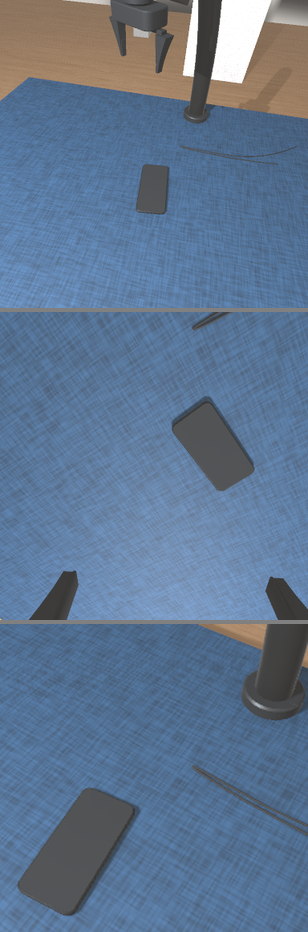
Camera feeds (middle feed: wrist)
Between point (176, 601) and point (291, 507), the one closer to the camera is point (291, 507).
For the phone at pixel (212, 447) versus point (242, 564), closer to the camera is the phone at pixel (212, 447).
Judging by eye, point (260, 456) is 41.7 centimeters from the camera.
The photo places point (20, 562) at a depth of 52.3 centimeters.
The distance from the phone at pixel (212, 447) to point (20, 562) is 46.7 centimeters.
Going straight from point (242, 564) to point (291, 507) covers 16.1 centimeters.
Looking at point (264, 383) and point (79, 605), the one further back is point (79, 605).
